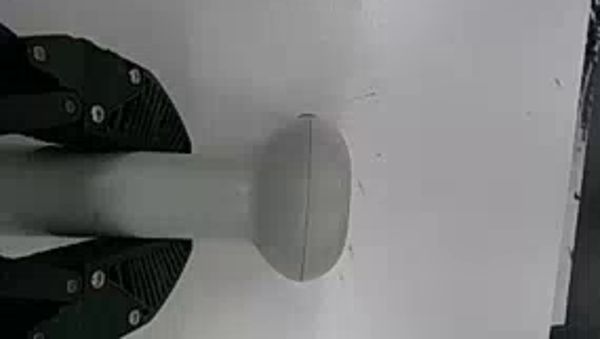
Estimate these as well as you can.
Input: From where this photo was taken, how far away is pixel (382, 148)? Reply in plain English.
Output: About 26.9cm from the camera.
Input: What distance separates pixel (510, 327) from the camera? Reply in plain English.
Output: About 33.4cm from the camera.
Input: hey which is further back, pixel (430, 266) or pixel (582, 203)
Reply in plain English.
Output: Pixel (582, 203) is further away.
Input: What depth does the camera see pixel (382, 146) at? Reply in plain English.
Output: Roughly 26.9cm from the viewpoint.
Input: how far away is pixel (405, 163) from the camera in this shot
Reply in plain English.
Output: Approximately 27.8cm.
